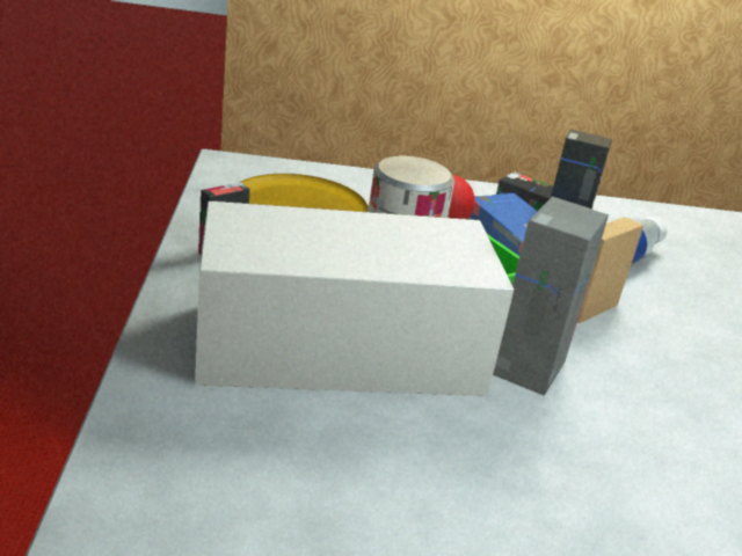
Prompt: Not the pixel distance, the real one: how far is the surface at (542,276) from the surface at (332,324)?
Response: 16.3 centimeters.

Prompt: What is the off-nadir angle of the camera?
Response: 61 deg.

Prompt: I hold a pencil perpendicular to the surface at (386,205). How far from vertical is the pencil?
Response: 90 deg.

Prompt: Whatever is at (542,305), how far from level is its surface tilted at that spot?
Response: 90 deg.

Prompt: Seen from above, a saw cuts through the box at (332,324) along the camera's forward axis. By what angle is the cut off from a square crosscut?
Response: 6 deg.

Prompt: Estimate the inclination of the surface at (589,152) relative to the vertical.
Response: 0 deg.

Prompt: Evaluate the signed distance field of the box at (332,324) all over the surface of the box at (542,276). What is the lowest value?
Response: 1.0 centimeters.

